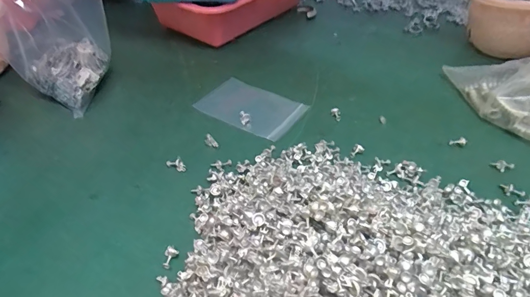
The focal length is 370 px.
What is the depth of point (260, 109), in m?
0.455
